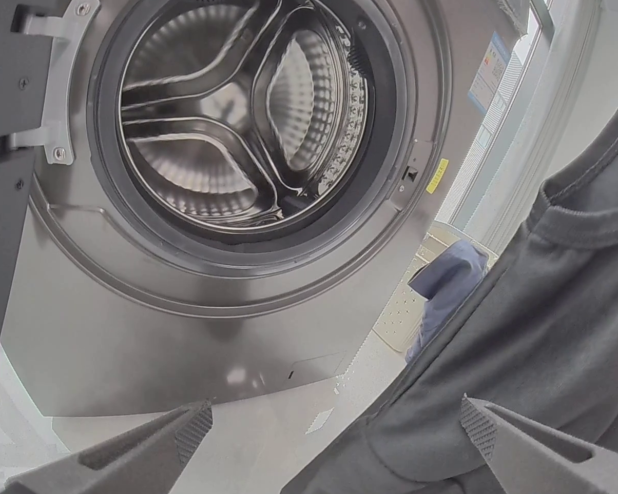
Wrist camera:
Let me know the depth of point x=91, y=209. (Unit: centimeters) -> 20.2
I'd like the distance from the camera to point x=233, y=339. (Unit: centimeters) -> 34.6
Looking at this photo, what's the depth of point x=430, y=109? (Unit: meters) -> 0.297
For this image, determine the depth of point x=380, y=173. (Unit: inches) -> 12.5
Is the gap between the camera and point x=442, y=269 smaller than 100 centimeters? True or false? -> true
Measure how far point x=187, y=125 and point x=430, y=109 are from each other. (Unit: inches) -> 15.7
